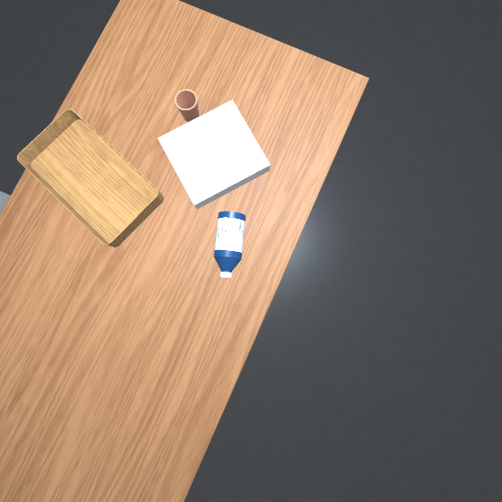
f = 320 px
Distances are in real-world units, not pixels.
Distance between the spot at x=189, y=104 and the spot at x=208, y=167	18.5 cm
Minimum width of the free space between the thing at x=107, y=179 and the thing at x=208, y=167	5.8 cm
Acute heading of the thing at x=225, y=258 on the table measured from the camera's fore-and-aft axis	6°
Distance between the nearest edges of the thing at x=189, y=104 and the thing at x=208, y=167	1.1 cm
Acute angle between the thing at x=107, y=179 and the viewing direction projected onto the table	47°
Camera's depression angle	83°
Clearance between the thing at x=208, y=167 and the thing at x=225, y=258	4.4 cm
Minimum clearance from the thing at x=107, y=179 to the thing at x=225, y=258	14.9 cm
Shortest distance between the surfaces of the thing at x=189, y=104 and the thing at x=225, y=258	25.6 cm
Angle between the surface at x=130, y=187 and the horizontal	0°
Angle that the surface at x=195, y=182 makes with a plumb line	90°
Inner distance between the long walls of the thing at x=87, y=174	17.6 cm
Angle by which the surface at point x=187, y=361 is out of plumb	90°
